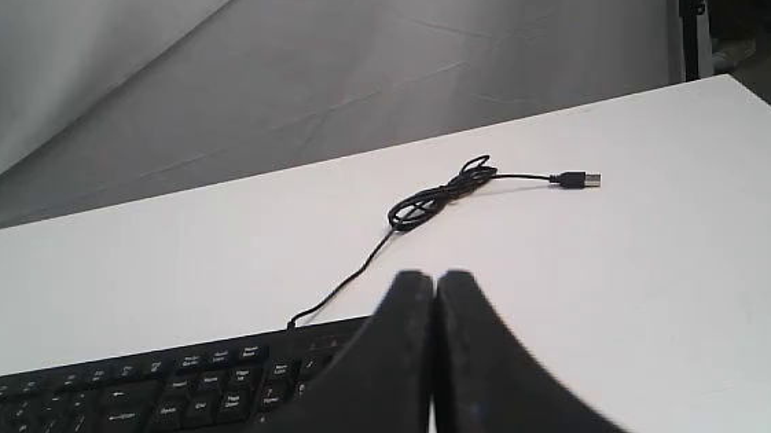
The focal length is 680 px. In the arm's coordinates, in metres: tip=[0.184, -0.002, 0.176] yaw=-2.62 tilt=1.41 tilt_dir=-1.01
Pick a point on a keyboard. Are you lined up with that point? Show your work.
Keyboard: pixel (138, 419)
Going straight down, the gripper lands: below the picture
Gap right in the picture ≈ -0.204 m
Gap up in the picture ≈ 0.174 m
Picture right, in the arm's axes = (cos(yaw), sin(yaw)) = (cos(-2.62), sin(-2.62)) = (-0.867, -0.498)
Picture up, in the arm's axes = (-sin(yaw), cos(yaw)) = (0.498, -0.867)
Move = gap right · picture right + gap up · picture up = -0.204 · (-0.867, -0.498) + 0.174 · (0.498, -0.867) = (0.264, -0.049) m
Target = tip + move = (0.184, -0.002) + (0.264, -0.049) = (0.448, -0.051) m
Distance to move = √(0.264² + (-0.049)²) = 0.269 m
Lined up (within 0.02 m)? 0.269 ≥ 0.02, so no
